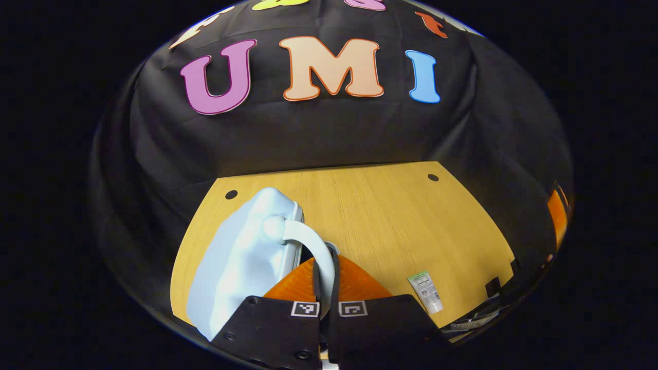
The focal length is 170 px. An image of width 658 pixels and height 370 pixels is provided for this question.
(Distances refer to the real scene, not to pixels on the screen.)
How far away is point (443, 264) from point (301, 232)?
40.6 centimetres

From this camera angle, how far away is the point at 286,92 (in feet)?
1.378

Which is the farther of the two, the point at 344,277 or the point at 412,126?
the point at 412,126

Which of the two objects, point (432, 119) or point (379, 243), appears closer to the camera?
point (379, 243)

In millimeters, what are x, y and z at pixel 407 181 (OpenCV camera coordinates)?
(307, -35, 591)

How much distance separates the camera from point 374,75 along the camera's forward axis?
415mm

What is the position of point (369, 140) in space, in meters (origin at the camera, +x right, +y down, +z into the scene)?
(0.158, -0.214, 0.593)

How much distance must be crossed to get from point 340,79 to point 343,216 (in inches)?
19.29

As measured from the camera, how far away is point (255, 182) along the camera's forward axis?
60.3 cm

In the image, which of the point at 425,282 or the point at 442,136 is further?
the point at 442,136

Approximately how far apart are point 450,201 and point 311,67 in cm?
70.3

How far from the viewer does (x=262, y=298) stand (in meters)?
0.064

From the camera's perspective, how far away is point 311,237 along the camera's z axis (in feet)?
0.448

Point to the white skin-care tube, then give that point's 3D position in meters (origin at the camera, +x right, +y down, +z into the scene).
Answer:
(425,292), at (0.218, 0.263, 0.251)

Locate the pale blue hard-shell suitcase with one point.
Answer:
(241, 262)

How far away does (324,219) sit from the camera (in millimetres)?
461

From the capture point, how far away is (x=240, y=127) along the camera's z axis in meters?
0.477

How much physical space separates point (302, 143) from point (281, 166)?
139 mm

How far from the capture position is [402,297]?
63 mm
